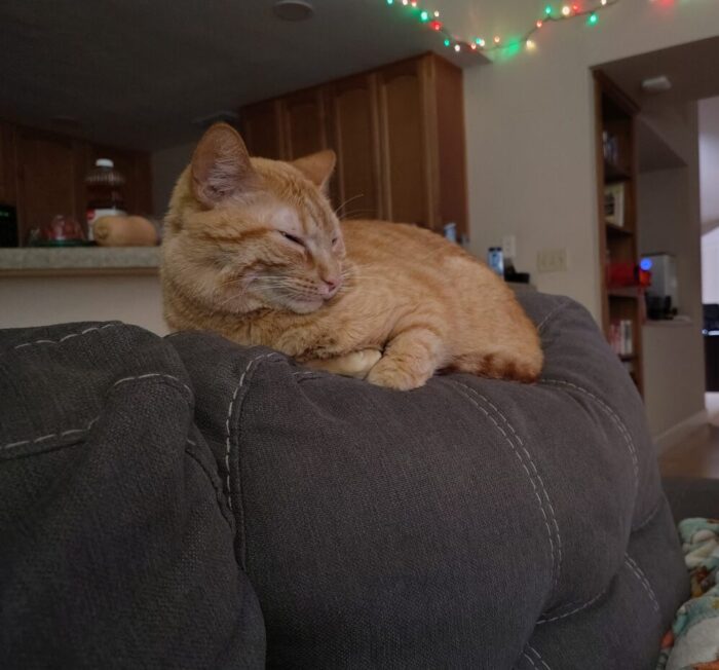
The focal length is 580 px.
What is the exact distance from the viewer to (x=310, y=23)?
2.92m

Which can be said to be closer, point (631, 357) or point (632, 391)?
point (632, 391)

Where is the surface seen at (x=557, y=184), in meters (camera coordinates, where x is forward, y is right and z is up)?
(3.19, 1.08, 0.82)

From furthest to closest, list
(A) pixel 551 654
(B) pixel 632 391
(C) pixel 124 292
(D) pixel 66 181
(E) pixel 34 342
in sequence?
(D) pixel 66 181 > (C) pixel 124 292 > (B) pixel 632 391 > (A) pixel 551 654 > (E) pixel 34 342

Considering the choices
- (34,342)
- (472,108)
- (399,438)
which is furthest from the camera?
(472,108)

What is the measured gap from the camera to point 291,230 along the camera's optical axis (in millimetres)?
931

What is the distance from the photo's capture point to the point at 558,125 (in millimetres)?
3168

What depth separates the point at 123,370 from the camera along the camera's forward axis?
0.46m

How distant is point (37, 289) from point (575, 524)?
127 centimetres

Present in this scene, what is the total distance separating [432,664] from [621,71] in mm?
3389

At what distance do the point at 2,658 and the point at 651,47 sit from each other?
3.44 metres

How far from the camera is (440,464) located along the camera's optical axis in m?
0.60

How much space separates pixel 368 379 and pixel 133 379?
0.46 m

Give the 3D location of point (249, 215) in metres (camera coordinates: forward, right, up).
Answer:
(0.90, -0.17, 0.19)

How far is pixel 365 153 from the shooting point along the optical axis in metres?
3.56

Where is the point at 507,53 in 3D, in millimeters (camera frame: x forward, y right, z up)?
(3283, 836, 1582)

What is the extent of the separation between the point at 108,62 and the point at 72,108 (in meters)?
0.87

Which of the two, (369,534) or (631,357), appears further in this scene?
(631,357)

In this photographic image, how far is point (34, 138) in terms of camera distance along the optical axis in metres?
4.28

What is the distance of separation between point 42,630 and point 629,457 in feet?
2.76

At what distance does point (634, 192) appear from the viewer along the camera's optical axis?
3824mm

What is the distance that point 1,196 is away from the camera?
13.5 feet
